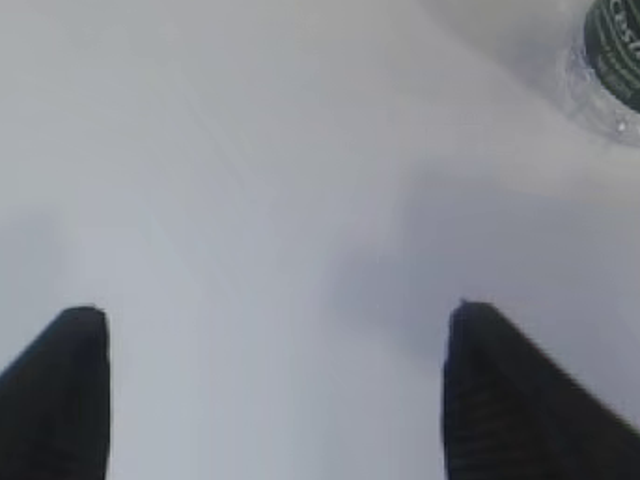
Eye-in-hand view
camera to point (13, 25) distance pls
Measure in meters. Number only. 0.337
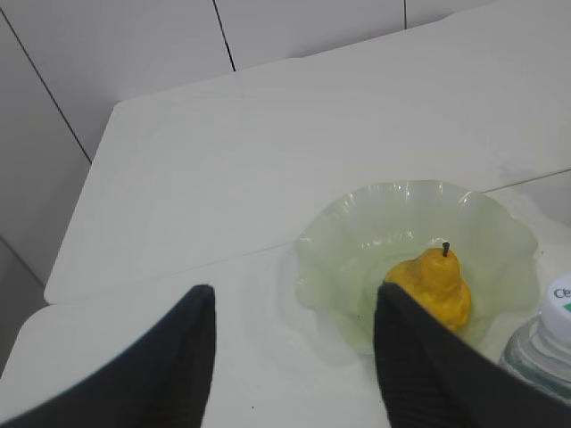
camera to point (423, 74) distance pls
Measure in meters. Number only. 0.797
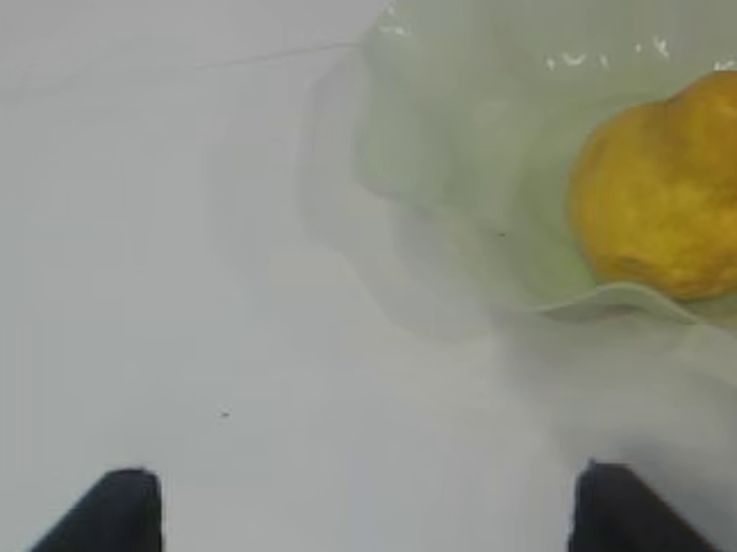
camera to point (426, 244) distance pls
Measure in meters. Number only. 0.432
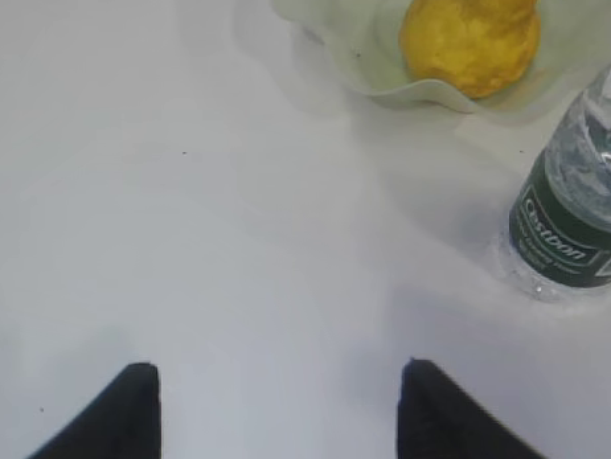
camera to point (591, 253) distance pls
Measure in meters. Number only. 0.278
